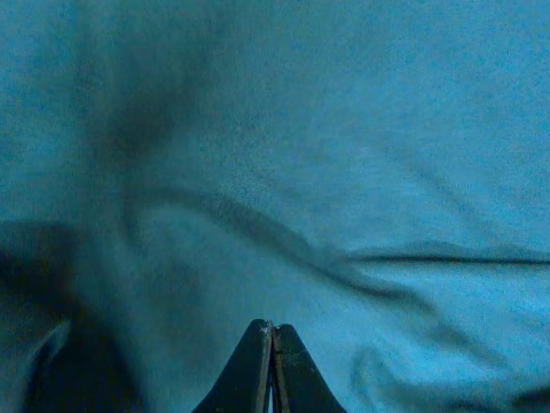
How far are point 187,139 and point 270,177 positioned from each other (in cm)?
3.8

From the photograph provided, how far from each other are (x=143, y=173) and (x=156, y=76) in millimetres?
39

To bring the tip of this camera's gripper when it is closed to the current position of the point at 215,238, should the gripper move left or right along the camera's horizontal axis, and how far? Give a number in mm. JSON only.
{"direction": "left", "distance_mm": 25}

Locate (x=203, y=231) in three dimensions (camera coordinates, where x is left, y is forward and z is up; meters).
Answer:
(0.031, 0.161, -0.011)

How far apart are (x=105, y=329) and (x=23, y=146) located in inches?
3.23

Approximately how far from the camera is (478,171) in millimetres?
180

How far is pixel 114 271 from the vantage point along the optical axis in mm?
156

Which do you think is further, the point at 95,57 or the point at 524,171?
the point at 524,171

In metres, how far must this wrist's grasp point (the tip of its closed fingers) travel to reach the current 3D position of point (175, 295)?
0.082

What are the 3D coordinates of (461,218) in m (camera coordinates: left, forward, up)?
(-0.092, 0.184, -0.006)

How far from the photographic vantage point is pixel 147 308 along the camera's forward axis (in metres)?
0.162

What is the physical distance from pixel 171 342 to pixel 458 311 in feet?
0.480

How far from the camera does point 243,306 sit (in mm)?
172

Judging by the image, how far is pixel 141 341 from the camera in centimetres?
16.4

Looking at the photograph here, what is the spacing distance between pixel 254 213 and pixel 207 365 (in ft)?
0.249

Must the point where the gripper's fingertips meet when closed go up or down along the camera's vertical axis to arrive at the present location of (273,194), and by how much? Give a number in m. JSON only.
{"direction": "up", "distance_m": 0.039}

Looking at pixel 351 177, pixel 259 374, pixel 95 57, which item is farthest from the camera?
pixel 351 177

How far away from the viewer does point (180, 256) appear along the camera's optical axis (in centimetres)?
16.2

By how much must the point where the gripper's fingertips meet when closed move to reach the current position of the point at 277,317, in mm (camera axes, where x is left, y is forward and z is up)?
(-2, 81, -18)

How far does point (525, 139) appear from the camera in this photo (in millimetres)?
181

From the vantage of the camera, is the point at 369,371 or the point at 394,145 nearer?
the point at 394,145

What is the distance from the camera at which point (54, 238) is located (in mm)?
152

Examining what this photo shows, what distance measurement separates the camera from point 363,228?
0.574ft

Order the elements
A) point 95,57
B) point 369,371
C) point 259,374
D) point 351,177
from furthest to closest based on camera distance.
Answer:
point 369,371, point 351,177, point 95,57, point 259,374

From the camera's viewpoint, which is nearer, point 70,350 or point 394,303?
point 70,350

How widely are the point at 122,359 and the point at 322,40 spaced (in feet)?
0.534

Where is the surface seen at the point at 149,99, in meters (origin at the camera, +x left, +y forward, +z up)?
(0.050, 0.147, 0.042)
